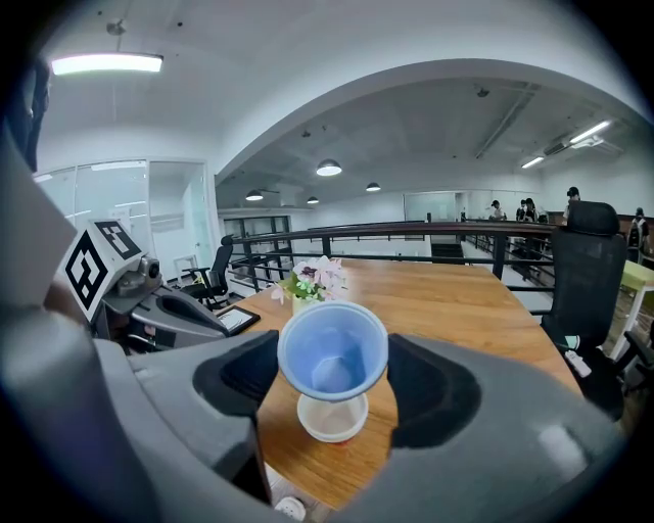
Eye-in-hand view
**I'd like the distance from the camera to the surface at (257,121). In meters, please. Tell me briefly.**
The camera sees the surface at (257,121) at a depth of 1.395 m.

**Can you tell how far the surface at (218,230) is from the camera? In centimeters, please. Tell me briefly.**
The range from the camera to the surface at (218,230) is 227.6 cm.

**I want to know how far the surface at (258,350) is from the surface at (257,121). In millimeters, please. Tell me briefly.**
The distance separating the surface at (258,350) and the surface at (257,121) is roughly 2317 mm.

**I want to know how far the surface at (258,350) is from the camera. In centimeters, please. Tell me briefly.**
From where the picture was taken, the surface at (258,350) is about 6.6 cm away.

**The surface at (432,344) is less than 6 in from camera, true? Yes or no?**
yes

